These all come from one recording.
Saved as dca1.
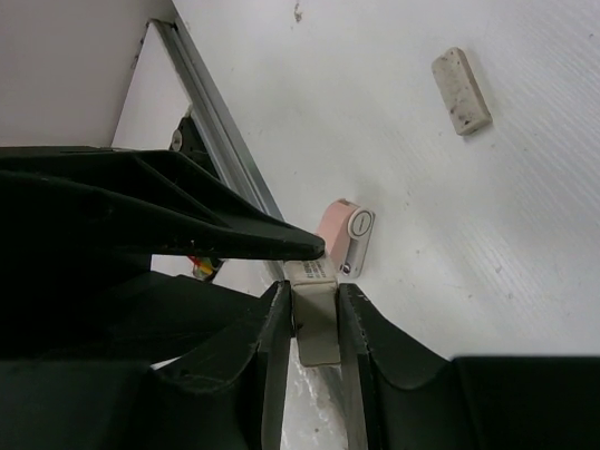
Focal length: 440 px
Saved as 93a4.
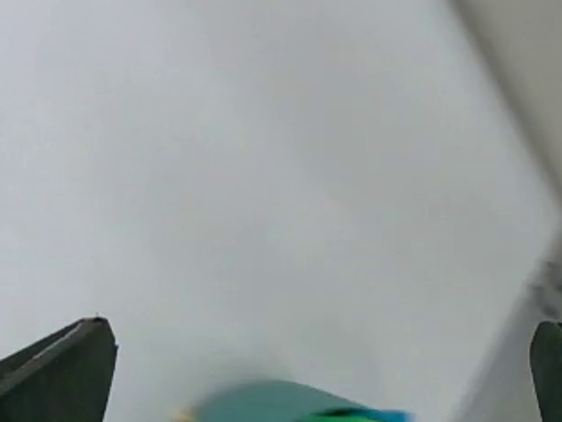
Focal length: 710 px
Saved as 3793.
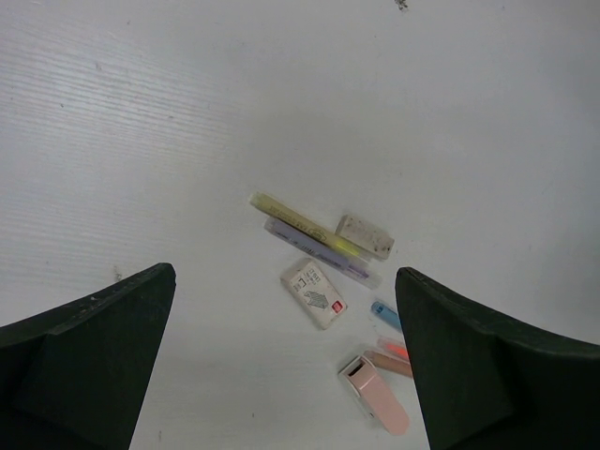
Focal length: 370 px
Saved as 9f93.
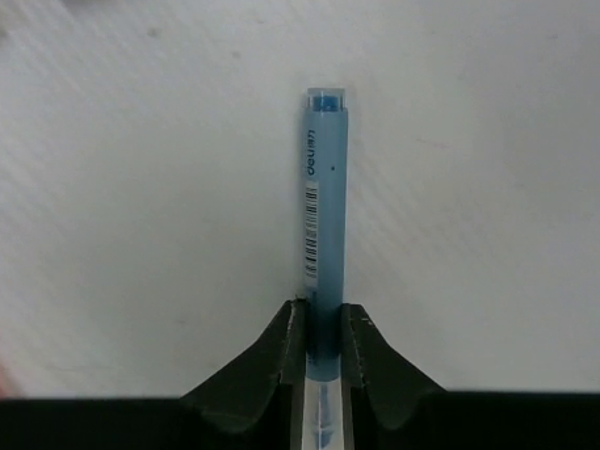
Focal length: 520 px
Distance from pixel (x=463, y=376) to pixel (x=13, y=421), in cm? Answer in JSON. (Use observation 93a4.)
{"value_cm": 57.0}

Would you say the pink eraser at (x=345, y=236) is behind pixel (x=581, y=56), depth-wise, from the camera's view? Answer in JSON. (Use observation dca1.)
{"value": true}

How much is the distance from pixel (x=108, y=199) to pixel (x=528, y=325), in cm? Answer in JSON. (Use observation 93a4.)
{"value_cm": 47.9}

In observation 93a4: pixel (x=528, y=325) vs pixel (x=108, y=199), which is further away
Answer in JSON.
{"value": "pixel (x=528, y=325)"}

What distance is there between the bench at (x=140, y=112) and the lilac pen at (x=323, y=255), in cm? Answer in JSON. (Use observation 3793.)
{"value_cm": 18.0}

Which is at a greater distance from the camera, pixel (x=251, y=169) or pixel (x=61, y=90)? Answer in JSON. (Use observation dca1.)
{"value": "pixel (x=61, y=90)"}

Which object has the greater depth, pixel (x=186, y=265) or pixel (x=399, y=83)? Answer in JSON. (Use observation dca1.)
{"value": "pixel (x=186, y=265)"}

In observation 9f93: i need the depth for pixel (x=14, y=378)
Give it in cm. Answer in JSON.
{"value_cm": 14.7}

